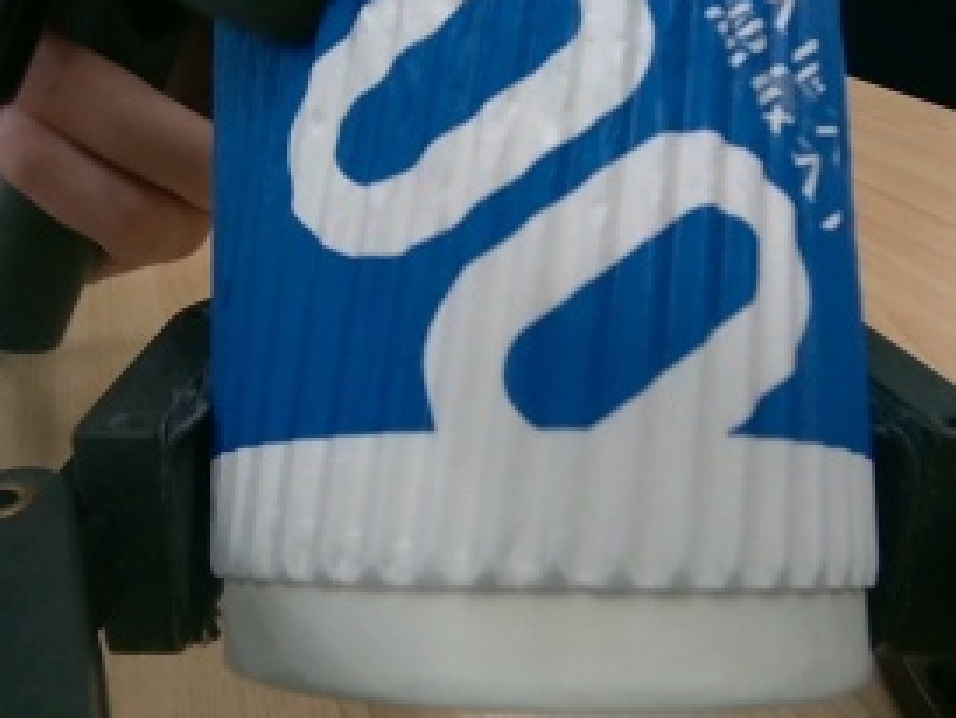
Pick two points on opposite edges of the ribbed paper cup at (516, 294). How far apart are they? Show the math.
Physical size ~ 5.4 cm
Edge pixels: (215, 294), (856, 294)
Apparent size = 856 - 215 = 641 px
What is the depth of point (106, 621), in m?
0.068
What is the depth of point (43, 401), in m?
0.262
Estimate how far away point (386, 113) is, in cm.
6.0
